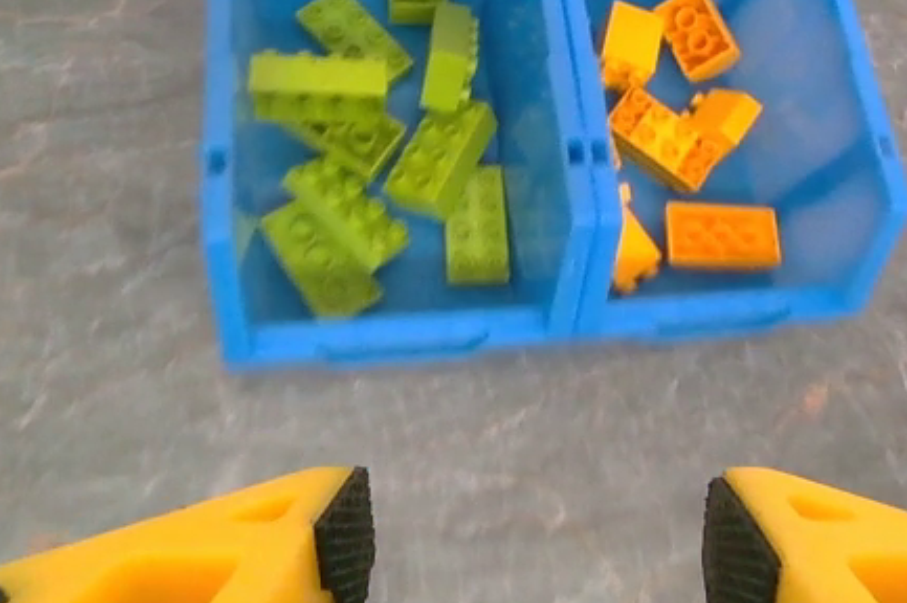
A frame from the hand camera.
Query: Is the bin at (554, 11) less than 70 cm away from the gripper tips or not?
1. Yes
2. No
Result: 1.
